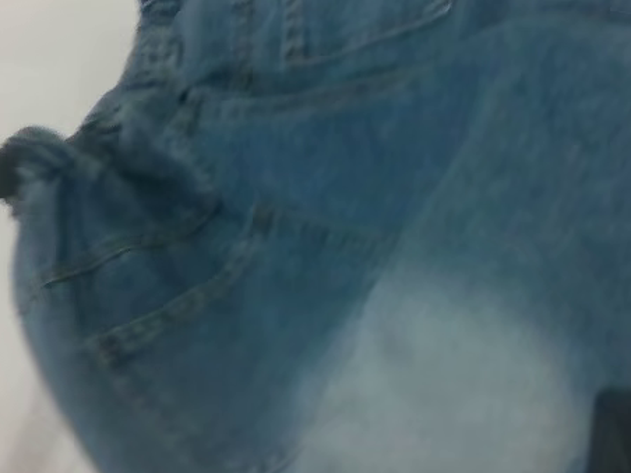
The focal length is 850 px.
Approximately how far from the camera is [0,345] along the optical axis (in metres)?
0.582

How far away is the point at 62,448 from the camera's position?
507mm

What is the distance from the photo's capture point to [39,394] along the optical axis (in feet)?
1.759

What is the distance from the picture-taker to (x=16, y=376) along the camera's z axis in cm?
56.1
